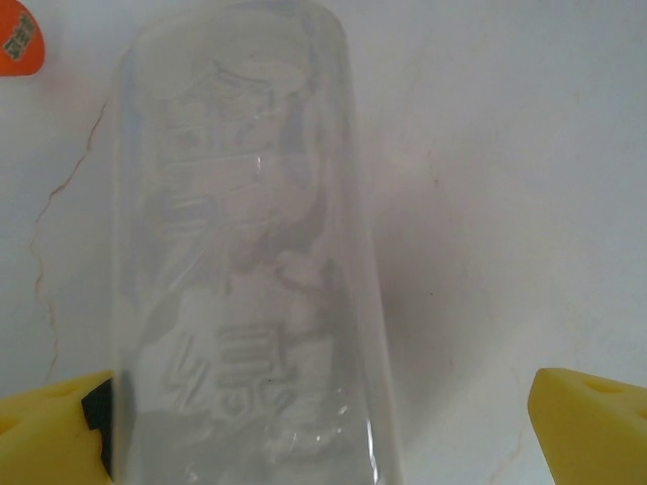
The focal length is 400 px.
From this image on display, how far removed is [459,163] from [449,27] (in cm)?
6.3

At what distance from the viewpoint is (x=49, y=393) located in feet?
0.258

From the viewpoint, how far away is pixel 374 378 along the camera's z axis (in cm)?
14.5

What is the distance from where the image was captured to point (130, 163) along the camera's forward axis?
169mm

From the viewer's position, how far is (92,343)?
15.8 centimetres

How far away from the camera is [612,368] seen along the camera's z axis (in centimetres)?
13.9

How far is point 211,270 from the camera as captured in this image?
5.87 inches

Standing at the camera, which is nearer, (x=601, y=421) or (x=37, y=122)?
(x=601, y=421)

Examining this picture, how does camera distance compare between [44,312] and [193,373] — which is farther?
[44,312]

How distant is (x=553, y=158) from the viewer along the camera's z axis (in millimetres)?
156

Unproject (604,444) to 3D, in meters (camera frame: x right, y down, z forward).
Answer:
(0.050, 0.036, 0.070)

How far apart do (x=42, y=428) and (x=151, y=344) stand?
0.262 feet

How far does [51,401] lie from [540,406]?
4.04 inches

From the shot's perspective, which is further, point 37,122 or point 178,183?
point 37,122

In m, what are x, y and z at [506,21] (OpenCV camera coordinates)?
(0.078, -0.095, 0.169)

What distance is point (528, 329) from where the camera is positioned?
0.144 metres

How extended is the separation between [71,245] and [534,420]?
0.585ft

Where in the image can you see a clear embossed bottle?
(244, 284)
